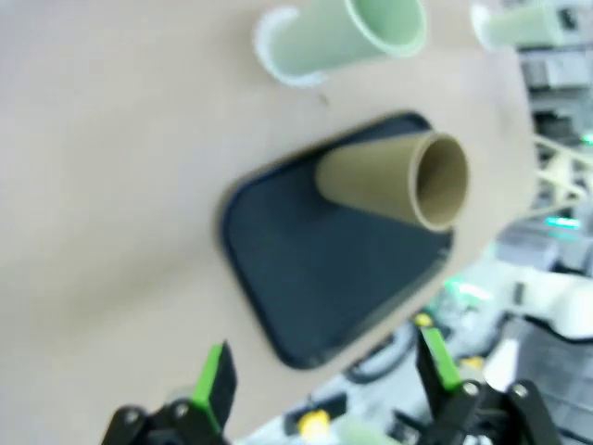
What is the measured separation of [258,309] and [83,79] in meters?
0.30

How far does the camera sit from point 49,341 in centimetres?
26.3

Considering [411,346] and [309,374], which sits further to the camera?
[411,346]

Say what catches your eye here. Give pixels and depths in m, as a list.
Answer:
- white coaster (263, 42): 0.330 m

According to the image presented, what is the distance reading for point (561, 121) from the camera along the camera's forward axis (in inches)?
70.52

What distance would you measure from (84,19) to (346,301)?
0.45 metres

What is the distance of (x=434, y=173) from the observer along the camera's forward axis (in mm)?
321

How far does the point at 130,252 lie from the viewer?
0.30 meters

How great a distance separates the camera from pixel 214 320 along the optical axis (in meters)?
0.35

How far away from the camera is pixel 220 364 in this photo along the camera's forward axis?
0.358ft

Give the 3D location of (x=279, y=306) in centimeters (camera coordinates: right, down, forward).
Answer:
(-2.2, 9.0, 38.5)

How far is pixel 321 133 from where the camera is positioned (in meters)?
0.38

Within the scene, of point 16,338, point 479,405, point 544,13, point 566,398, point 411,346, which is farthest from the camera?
point 566,398

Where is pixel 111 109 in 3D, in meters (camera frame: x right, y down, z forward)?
(-0.175, -0.111, 0.270)

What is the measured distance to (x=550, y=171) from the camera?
1448mm

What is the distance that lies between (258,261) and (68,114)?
0.823ft

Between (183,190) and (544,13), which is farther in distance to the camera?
(544,13)

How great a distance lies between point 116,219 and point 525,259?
2.27 m
